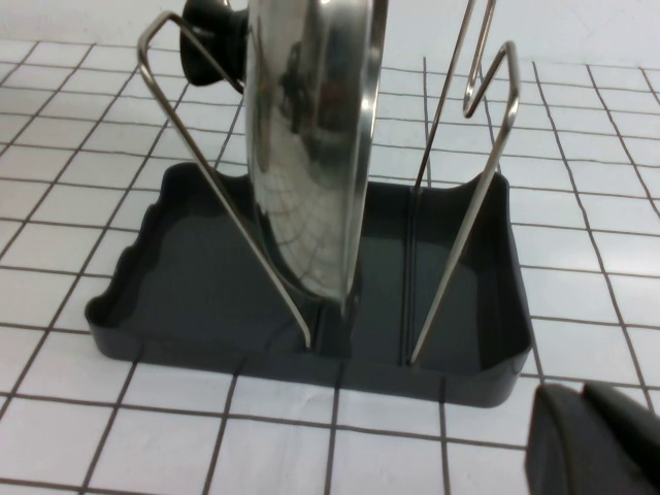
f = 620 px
Quick one: depth of the rack near x=309, y=350, in inches? 12.4
Estimate how far from the lens the spot at pixel x=575, y=397 is. (Unit: inches) 4.2
Camera distance of the spot at pixel x=131, y=393, in inches? 11.8
